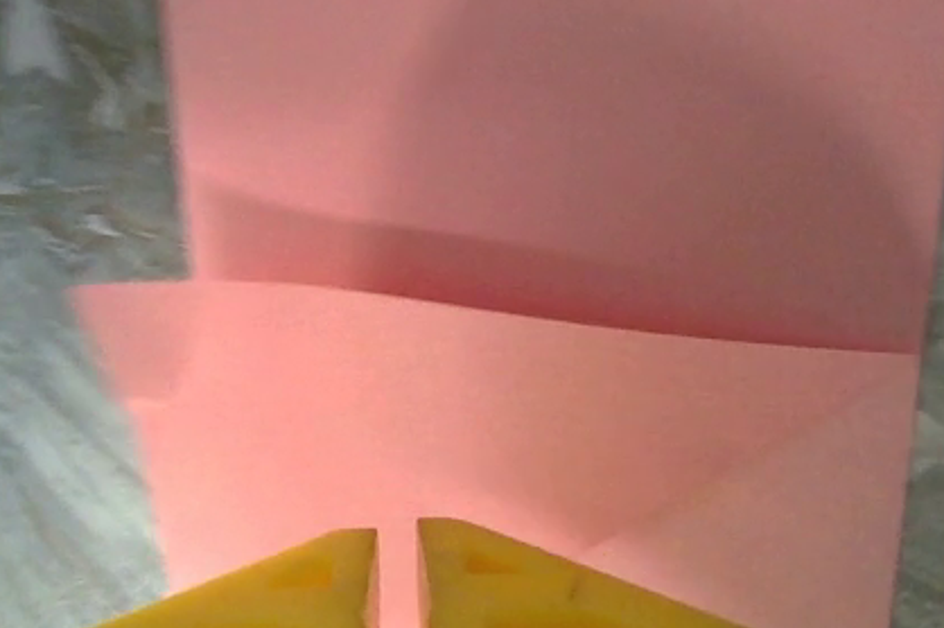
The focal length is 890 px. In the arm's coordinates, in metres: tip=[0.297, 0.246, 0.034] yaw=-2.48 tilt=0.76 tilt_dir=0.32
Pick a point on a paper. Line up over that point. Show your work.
Paper: pixel (726, 473)
Going straight down, the gripper lands at: (509, 492)
Error right in the picture ≈ 0.026 m
Error up in the picture ≈ 0.011 m
Picture right, in the arm's axes = (cos(yaw), sin(yaw)) = (cos(-2.48), sin(-2.48)) = (-0.789, -0.614)
Picture up, in the arm's axes = (-sin(yaw), cos(yaw)) = (0.614, -0.789)
Move = error right × picture right + error up × picture up = 0.026 × (-0.789, -0.614) + 0.011 × (0.614, -0.789) = (-0.014, -0.025) m
Goal = tip + move = (0.297, 0.246) + (-0.014, -0.025) = (0.283, 0.221) m
Length of the move = √((-0.014)² + (-0.025)²) = 0.029 m
Lined up before moving (within 0.02 m)? 0.029 ≥ 0.02, so no
